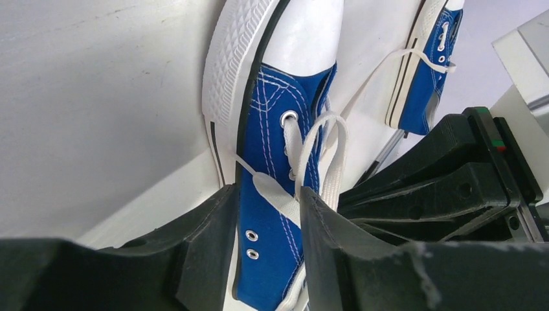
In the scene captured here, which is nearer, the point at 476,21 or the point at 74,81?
the point at 74,81

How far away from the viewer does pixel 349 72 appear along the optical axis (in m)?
0.29

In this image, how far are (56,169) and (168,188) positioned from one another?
5.6 centimetres

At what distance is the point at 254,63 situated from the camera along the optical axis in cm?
12.7

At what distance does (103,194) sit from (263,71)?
0.297 ft

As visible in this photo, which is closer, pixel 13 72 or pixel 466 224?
pixel 13 72

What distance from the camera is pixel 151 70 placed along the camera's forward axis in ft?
0.39

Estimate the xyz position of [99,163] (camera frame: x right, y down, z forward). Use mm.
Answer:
(-75, 2, 117)

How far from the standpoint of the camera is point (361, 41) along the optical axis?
0.28 m

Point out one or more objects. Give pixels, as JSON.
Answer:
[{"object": "flat lace strand", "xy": [278, 194]}]

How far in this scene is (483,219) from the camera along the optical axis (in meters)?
0.14

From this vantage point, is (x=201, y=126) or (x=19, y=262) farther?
(x=201, y=126)

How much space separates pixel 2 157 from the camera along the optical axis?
90 mm

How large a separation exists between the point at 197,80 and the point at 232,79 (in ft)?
0.07

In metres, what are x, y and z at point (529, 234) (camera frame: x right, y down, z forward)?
(0.117, 0.035, 0.129)

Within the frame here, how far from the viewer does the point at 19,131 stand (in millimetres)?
91

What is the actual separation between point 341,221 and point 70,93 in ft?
0.34

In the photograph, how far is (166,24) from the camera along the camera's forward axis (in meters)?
0.12
